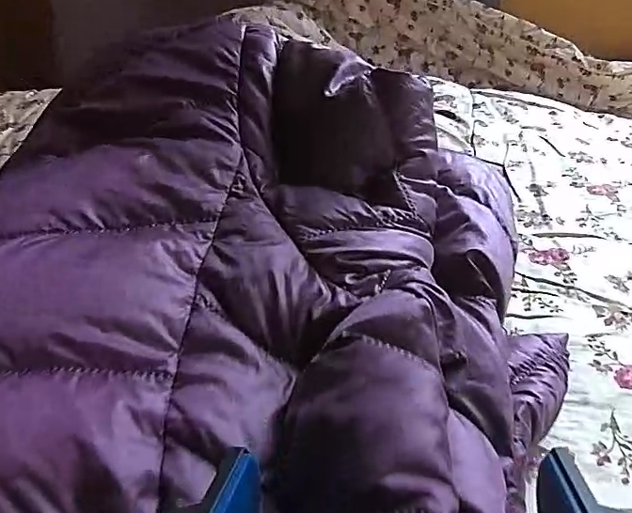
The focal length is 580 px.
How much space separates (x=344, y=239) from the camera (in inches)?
7.55

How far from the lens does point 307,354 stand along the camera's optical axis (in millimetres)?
163

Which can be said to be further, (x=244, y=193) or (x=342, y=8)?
(x=342, y=8)

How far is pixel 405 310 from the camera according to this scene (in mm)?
151

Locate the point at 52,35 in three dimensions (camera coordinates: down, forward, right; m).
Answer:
(-0.742, 1.673, -0.885)

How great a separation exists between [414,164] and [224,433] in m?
0.133

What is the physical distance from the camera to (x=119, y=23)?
1.614 meters

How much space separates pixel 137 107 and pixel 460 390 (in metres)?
0.185

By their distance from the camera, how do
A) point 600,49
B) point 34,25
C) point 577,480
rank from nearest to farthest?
1. point 577,480
2. point 600,49
3. point 34,25

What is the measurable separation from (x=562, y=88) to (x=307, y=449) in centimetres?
101.2

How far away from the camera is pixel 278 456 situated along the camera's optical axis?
0.421 feet

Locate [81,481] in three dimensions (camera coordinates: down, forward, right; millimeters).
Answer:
(48, 113, -53)

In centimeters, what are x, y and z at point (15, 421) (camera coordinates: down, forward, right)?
(3.7, 12.1, -7.3)

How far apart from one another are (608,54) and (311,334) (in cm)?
104.9

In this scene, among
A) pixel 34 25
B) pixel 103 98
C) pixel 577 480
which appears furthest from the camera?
pixel 34 25

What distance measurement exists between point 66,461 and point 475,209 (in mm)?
169

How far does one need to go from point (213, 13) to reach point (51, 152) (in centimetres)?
145.2

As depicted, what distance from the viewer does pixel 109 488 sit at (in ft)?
0.370

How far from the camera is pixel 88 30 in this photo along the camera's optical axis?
165.4 centimetres

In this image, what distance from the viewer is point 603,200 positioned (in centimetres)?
41.7

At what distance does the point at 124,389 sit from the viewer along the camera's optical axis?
135 millimetres

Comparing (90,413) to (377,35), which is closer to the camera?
(90,413)

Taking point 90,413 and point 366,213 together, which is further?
point 366,213
